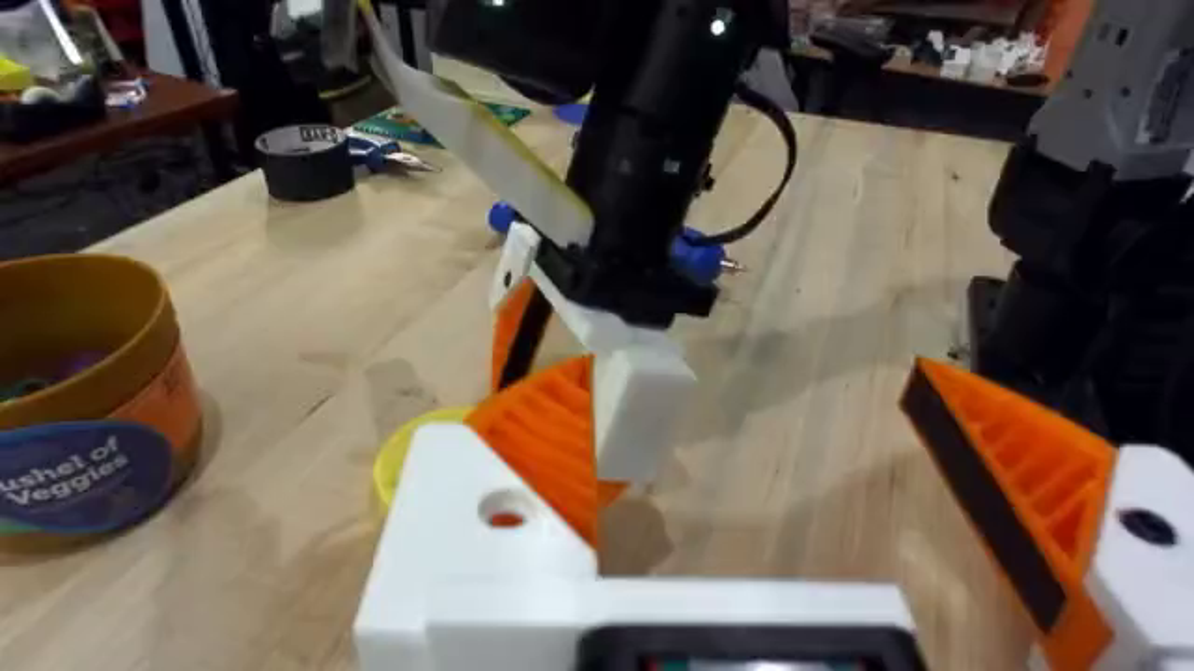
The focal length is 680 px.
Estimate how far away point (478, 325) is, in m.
0.50
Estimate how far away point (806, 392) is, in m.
0.44
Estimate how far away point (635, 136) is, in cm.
26.3
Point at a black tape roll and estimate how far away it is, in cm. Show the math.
Position in the image: (305, 150)
Endpoints: (264, 170), (347, 154)
Apparent span = √((347 − 264)² + (170 − 154)²) = 85 px
Actual span ≈ 7.8 cm
Depth = focal length × actual span ÷ apparent span = 680 × 7.8 ÷ 85 = 62.4 cm
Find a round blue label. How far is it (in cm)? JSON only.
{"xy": [84, 468], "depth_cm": 31.1}
